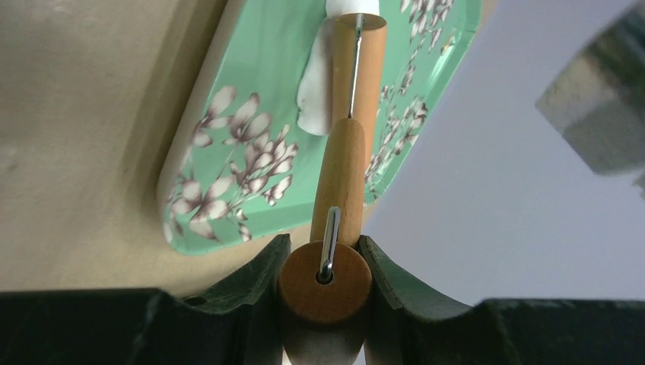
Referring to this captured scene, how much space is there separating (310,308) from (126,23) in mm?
109

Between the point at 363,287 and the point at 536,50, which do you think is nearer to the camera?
the point at 363,287

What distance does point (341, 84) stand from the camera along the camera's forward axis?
0.653 feet

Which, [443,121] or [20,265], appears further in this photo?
[443,121]

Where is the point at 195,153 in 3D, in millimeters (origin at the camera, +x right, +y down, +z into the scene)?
(-67, -17, 164)

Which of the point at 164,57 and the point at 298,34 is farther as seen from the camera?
the point at 298,34

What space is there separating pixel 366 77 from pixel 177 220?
0.14 meters

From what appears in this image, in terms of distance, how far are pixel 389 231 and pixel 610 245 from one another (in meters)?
0.37

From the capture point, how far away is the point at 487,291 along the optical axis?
0.60m

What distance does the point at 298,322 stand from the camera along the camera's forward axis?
89 mm

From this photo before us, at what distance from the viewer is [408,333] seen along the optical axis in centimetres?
6.1

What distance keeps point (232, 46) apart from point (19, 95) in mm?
79

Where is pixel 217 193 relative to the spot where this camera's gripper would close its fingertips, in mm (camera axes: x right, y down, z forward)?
(-64, -22, 48)

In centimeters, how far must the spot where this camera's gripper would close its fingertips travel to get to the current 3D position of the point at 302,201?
16.4

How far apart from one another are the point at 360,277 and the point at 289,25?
13.6 centimetres

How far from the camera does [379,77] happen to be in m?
0.21

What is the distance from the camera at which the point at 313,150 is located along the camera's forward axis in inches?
10.80

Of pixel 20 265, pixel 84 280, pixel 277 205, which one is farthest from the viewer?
pixel 277 205

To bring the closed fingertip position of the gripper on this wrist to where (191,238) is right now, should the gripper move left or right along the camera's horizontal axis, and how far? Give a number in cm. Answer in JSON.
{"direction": "left", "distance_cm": 7.4}

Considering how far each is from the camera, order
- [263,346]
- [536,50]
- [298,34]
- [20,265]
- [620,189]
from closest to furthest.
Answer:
[263,346]
[20,265]
[298,34]
[620,189]
[536,50]

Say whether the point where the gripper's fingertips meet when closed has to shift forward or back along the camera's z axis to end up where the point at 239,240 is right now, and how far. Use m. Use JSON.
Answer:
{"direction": "forward", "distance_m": 0.068}

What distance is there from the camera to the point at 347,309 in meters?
0.09

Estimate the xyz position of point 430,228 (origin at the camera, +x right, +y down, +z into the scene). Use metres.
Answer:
(0.200, 0.081, 0.648)

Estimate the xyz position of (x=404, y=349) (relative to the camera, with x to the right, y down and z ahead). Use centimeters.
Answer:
(1.5, 3.1, 6.4)

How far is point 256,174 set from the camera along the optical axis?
8.71 inches

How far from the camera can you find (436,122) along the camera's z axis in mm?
657

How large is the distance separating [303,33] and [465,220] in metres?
0.54
